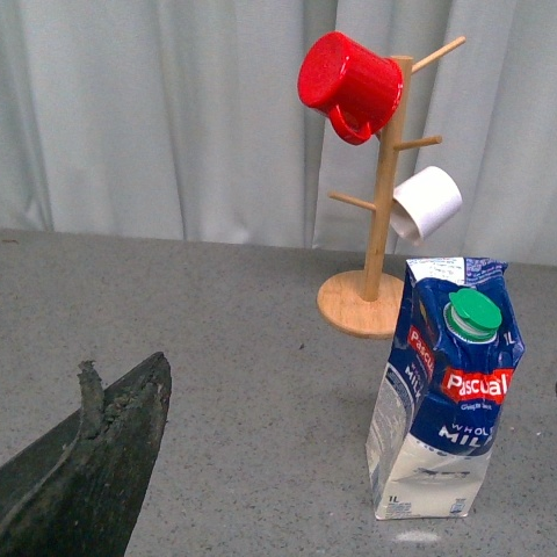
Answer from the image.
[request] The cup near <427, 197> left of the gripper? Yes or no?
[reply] no
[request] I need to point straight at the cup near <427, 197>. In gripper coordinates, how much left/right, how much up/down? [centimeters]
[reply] right by 11.2 centimeters, down by 10.4 centimeters
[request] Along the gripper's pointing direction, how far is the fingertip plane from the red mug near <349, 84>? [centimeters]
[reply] ~34.0 centimeters
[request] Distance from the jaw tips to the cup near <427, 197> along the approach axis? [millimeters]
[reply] ~408 millimeters
